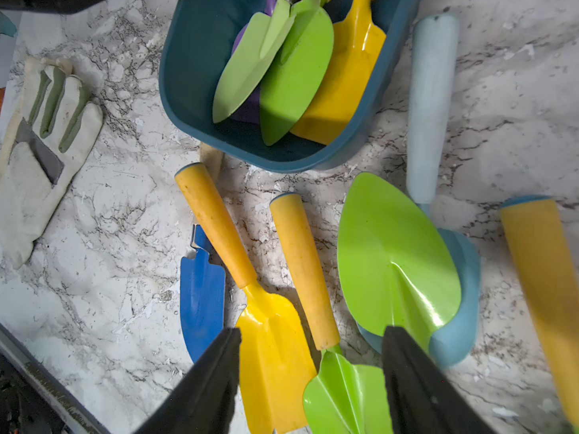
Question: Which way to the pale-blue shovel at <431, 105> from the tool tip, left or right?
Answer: Easy: right.

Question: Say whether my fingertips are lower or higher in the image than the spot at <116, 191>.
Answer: In the image, the fingertips appear lower than the spot at <116, 191>.

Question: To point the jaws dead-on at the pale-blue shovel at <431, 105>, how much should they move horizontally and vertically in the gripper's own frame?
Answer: Shift 2.8 in right and 2.4 in up.

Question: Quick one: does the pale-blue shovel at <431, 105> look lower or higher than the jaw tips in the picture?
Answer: The pale-blue shovel at <431, 105> is higher in the picture.

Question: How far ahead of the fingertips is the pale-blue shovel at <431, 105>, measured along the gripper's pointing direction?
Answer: 3.8 in from the fingertips.

